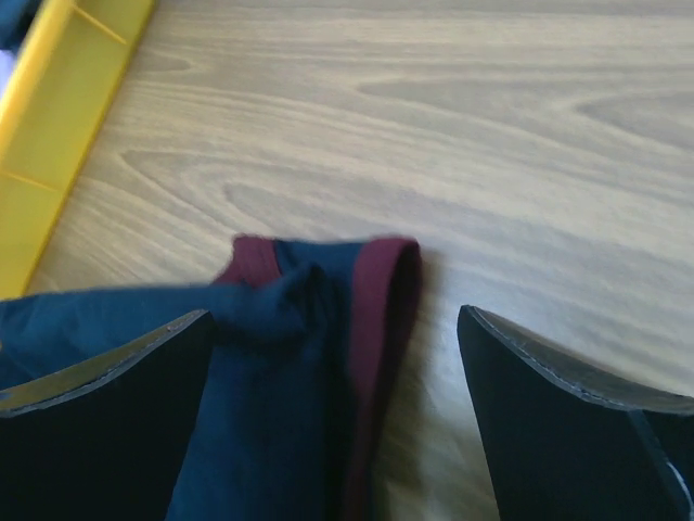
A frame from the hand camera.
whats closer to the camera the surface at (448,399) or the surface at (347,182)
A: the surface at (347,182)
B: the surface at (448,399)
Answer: B
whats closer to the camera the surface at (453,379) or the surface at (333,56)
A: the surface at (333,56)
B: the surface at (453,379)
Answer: B
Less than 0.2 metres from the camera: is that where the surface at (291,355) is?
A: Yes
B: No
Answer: A
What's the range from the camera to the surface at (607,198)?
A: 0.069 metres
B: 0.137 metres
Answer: B
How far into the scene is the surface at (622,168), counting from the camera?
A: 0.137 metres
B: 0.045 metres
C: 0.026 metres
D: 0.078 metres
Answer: A
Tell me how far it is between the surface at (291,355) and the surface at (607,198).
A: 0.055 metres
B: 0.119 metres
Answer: B
